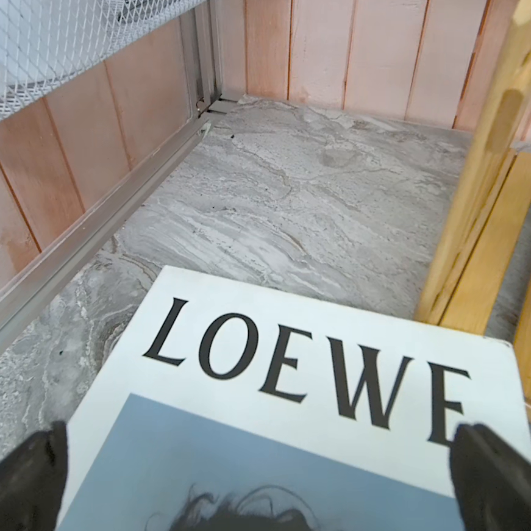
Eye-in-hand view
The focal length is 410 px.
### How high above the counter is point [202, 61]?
~2.3 cm.

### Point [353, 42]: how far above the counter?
~5.3 cm.

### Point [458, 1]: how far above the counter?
~9.7 cm.

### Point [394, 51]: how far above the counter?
~4.9 cm.

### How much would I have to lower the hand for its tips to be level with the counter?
~10.2 cm.

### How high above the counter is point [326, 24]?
~6.7 cm.

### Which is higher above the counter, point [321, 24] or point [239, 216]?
Point [321, 24].

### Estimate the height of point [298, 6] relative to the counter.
~8.1 cm.

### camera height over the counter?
~20.2 cm.

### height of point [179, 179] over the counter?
~0.0 cm.

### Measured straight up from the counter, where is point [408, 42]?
~5.9 cm.

